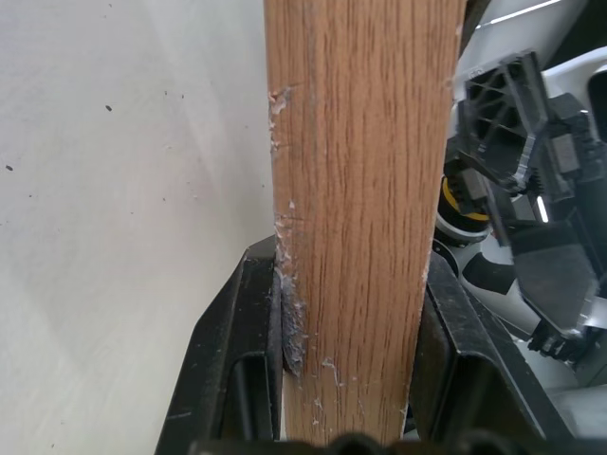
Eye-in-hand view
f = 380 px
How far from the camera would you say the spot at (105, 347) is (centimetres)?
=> approximately 14.3 cm
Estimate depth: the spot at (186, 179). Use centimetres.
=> approximately 20.8 cm
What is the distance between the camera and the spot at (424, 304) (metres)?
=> approximately 0.070 m
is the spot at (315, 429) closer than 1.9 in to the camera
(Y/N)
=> N
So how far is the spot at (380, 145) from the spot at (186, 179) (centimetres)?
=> approximately 16.7 cm
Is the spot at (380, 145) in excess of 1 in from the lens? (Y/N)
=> Y
